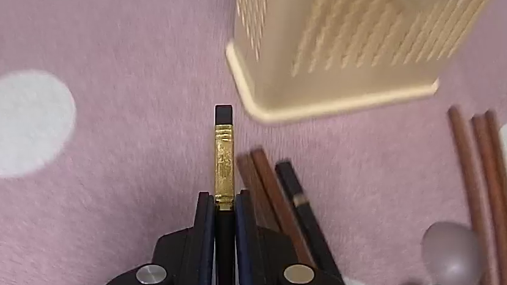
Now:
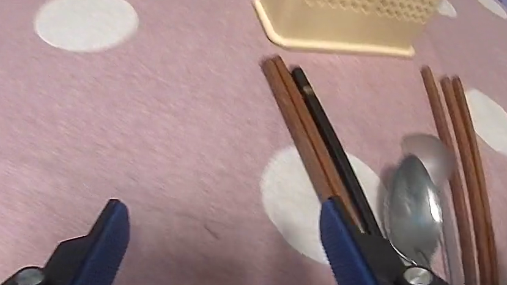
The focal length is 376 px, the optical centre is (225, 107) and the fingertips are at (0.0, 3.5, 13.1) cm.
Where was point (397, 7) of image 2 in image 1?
[419, 45]
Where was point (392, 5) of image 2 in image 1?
[412, 45]
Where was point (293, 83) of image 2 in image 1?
[280, 189]
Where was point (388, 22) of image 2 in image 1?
[406, 65]
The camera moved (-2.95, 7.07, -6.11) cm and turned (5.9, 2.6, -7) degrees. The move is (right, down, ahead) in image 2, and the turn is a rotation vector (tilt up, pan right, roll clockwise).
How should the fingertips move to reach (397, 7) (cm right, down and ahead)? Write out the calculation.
Same point in image 1: (419, 45)
Lens distortion: too large to triangulate
Depth by eye ≈ 24.2 cm
Right of the camera ≈ 12.3 cm
Down from the camera ≈ -7.2 cm
Offset = (right, down, depth) - fingertips = (12.3, -7.2, 24.2) - (0.0, 3.5, 13.1) = (12.3, -10.7, 11.1) cm
Is that point where the fingertips would close? no
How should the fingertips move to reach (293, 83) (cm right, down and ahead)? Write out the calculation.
Same point in image 1: (280, 189)
Lens distortion: small
Corrected for the turn = (280, 189) rotated by (-5.9, -2.6, 7) degrees = (251, 235)
Disparity in y = 235 - 83 = 152 px
Pixels from centre = 235 - 107 = 128 px
Depth = (focal length · move down - pixels from centre · move ahead) / disparity = (376 · 7.07 - 128 · (-6.11)) / 152 = (2658.32 - (-782.08)) / 152 = 3440.4 / 152 = 22.6 cm
Right of the camera = (x - centre x) · depth / focal length = (293 - 225) · 22.6 / 376 = 4.1 cm
Down from the camera = (y - centre y) · depth / focal length = (83 - 107) · 22.6 / 376 = -1.4 cm
Offset = (right, down, depth) - fingertips = (4.1, -1.4, 22.6) - (0.0, 3.5, 13.1) = (4.1, -4.9, 9.5) cm
Is that point where the fingertips would close? no
